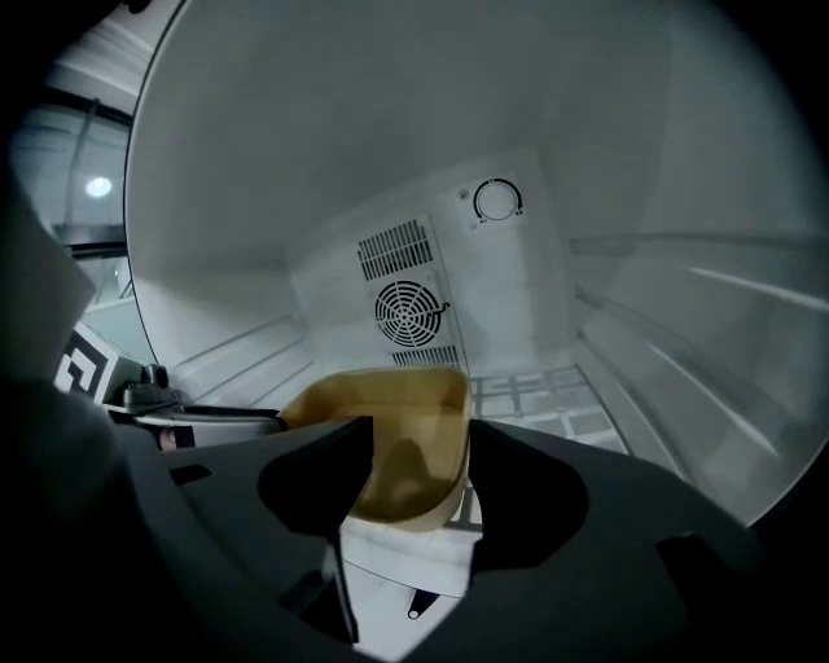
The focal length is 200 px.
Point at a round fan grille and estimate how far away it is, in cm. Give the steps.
Location: (411, 314)
Opposite edges: (380, 291), (435, 336)
Size in pixels = sqrt((435 - 380)**2 + (336 - 291)**2) = 71 px
Real size ~ 8.1 cm
Distance = focal length * real size / size in pixels = 200 * 8.1 / 71 = 22.8 cm
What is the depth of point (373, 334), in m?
0.260
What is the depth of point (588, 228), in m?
0.100
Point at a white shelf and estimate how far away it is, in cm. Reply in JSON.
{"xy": [543, 395], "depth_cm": 15.7}
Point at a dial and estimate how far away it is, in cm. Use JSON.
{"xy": [495, 201], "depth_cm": 16.2}
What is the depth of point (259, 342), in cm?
21.6
